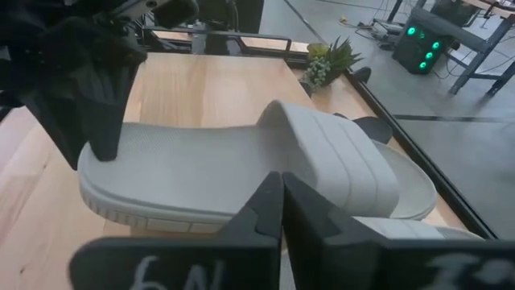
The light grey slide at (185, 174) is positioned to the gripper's left.
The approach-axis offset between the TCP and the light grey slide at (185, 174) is 0.06 metres.
